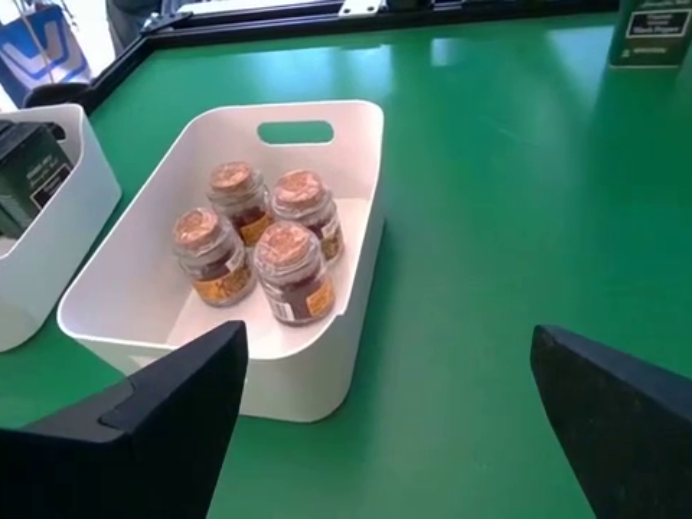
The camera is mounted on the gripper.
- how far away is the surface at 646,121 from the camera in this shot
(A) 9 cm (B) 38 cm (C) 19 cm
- B
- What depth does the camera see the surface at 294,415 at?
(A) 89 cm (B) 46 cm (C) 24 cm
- C
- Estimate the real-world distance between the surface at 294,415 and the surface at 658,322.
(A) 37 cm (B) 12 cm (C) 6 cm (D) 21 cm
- D
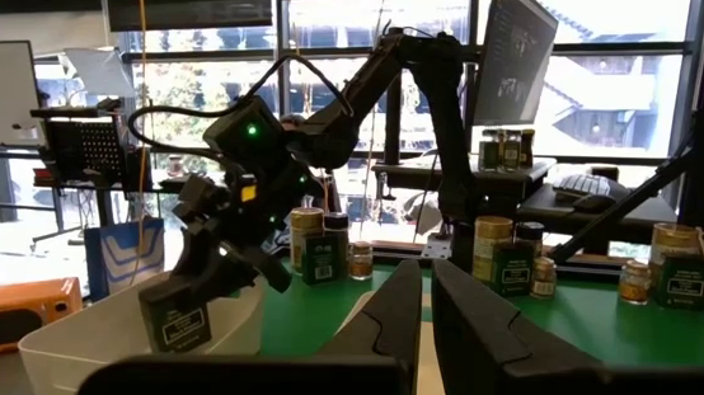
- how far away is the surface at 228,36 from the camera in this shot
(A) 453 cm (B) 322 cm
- B
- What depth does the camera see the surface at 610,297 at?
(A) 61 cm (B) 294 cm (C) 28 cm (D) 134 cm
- A
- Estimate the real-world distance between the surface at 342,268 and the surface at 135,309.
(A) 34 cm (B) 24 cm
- A
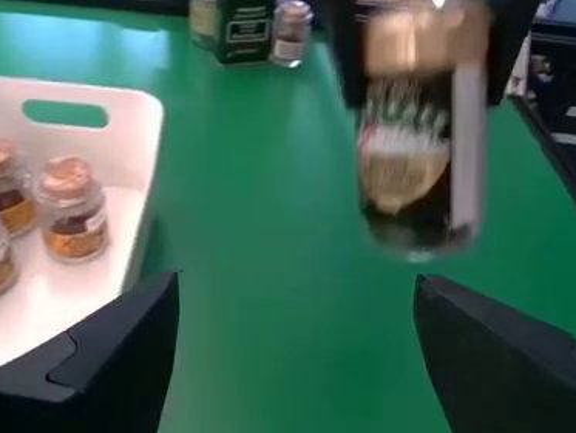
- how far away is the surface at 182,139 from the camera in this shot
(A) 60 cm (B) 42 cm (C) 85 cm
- B
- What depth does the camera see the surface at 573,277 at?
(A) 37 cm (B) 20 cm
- A
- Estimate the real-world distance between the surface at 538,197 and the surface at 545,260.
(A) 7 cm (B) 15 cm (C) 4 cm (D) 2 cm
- A
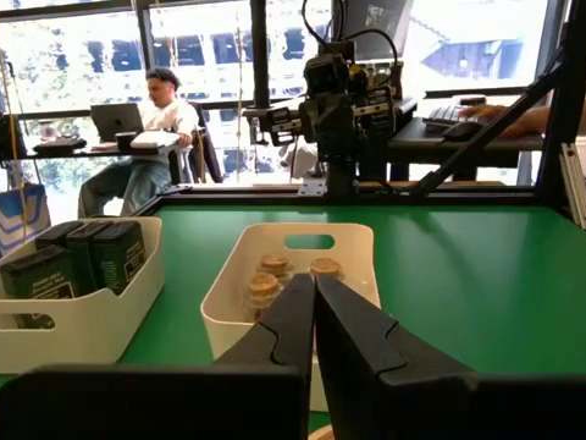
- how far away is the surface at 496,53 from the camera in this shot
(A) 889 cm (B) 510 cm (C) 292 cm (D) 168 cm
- C
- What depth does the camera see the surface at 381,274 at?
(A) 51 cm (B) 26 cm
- A
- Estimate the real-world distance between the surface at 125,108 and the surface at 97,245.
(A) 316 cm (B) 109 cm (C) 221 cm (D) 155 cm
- C
